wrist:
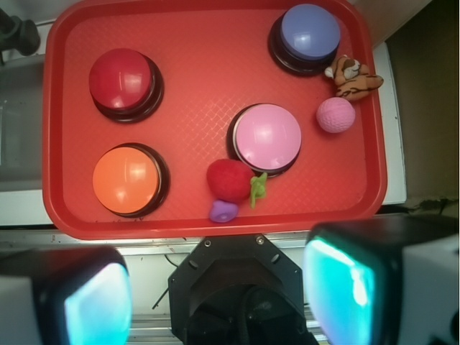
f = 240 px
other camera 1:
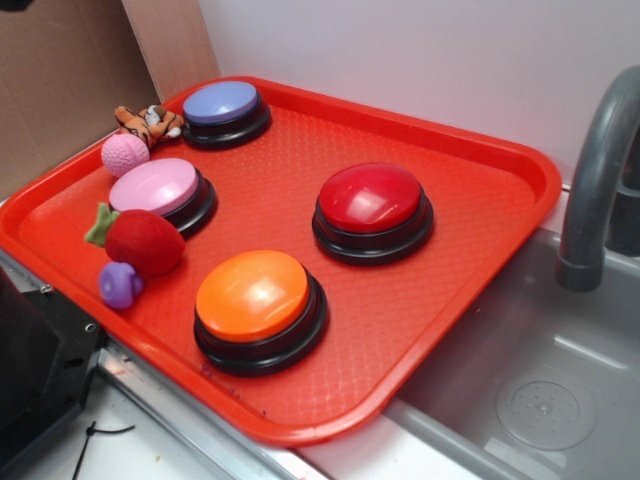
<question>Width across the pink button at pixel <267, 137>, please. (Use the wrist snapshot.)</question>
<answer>I'd estimate 3.0 inches.</answer>
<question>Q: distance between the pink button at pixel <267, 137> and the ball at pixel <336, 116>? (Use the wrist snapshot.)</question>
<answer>Straight line: 3.4 inches.</answer>
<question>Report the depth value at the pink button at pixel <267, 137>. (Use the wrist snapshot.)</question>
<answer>Somewhere near 9.9 inches.</answer>
